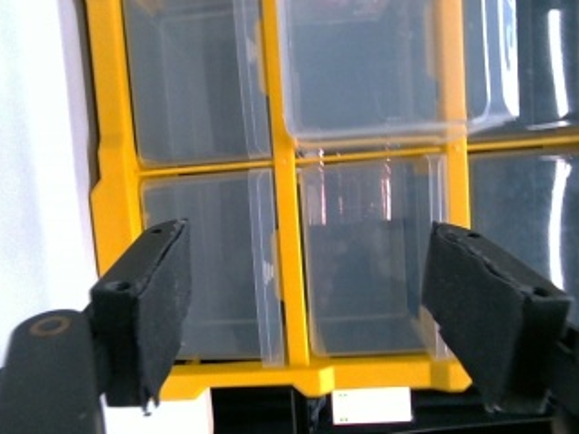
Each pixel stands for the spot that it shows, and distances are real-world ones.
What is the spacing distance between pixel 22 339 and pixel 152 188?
0.18 meters

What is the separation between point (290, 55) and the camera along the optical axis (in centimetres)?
22.1

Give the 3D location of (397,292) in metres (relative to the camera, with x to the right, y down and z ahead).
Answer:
(0.062, 0.044, 0.232)

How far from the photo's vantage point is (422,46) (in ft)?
0.71

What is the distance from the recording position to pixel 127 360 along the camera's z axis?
0.07 meters

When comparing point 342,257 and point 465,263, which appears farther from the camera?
point 342,257

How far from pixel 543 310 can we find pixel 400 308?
16.8 centimetres

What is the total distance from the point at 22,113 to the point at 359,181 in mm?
173

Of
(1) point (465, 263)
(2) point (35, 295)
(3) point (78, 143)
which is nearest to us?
(1) point (465, 263)

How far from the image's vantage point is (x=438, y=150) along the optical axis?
0.22 m

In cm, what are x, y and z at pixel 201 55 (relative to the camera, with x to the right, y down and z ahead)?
(-5.2, -9.5, 22.8)

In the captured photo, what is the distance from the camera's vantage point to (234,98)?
226 mm

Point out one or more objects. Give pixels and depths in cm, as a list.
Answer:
- organiser (111, 181): 22.0 cm

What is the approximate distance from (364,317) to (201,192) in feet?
0.40

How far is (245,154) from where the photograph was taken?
0.744ft

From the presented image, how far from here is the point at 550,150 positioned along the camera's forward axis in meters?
0.23

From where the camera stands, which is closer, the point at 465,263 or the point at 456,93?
the point at 465,263

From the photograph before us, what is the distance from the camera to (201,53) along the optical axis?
228 mm
